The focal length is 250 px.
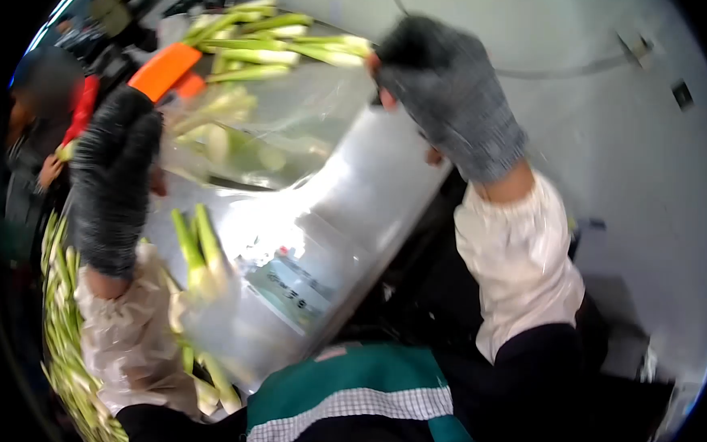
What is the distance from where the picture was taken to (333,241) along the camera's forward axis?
508 mm

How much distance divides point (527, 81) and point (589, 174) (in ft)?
0.955

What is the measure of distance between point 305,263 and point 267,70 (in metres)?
0.521

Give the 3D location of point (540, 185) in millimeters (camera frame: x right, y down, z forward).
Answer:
(134, -25, 140)

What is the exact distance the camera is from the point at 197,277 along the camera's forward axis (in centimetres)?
43.7

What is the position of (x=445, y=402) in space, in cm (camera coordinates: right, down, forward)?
(8.6, 17.4, 17.7)

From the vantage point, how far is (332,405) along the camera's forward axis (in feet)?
0.571

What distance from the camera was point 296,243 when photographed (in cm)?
51.2

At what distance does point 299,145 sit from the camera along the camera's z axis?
0.232m

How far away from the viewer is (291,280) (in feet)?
1.579

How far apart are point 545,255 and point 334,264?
39.9 cm

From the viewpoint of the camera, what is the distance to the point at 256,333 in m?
0.433

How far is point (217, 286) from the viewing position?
44.4cm

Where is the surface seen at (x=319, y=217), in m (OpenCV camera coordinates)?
(-0.073, -0.007, 0.523)

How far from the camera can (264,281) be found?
0.473m
